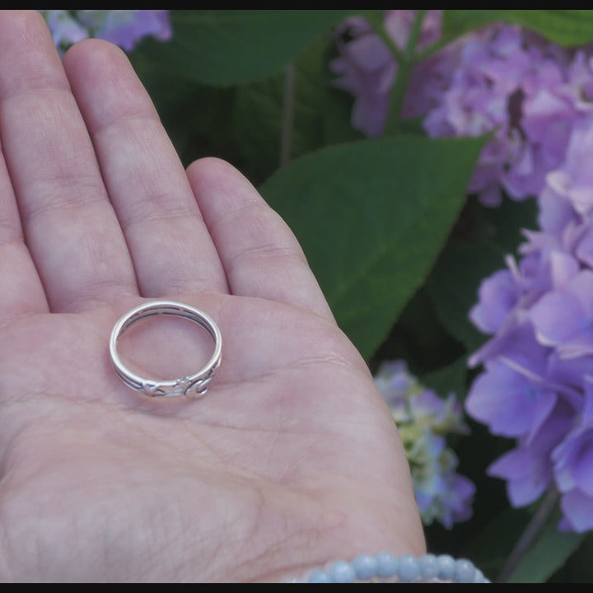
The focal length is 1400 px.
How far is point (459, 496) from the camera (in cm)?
36.0
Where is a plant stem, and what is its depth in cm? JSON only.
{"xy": [403, 74], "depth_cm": 39.4}
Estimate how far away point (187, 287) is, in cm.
34.2
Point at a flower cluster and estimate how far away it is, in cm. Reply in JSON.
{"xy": [427, 443], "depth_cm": 35.6}
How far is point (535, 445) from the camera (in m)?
0.323
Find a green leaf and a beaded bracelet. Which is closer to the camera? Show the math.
Green leaf: at (374, 221), depth ≈ 37.6 cm
Beaded bracelet: at (394, 570), depth ≈ 27.5 cm
Compare the depths: 27.5 < 37.6
Closer: beaded bracelet
